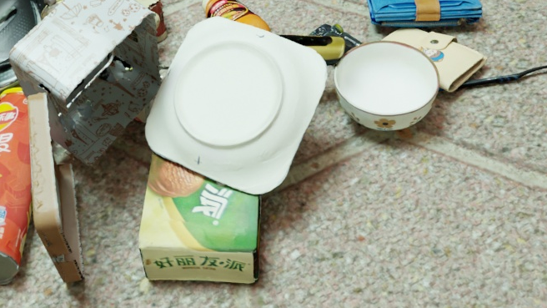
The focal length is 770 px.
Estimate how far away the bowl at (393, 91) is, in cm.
85.7
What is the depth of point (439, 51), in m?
0.903
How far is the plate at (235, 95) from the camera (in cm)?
76.7
